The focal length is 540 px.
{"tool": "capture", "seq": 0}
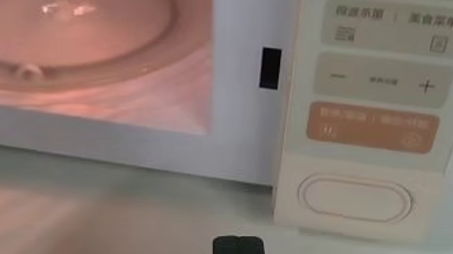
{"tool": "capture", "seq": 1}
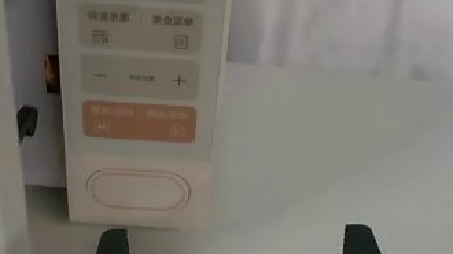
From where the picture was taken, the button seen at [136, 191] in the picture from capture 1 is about 342 mm away.
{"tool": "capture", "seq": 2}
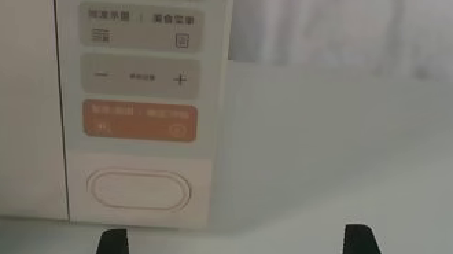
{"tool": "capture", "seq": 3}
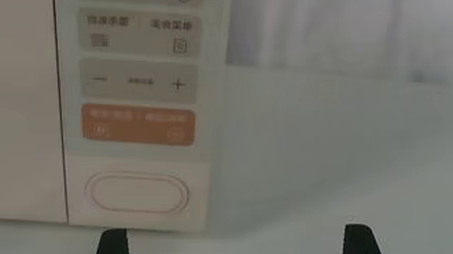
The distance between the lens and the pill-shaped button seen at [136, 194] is 343 mm.
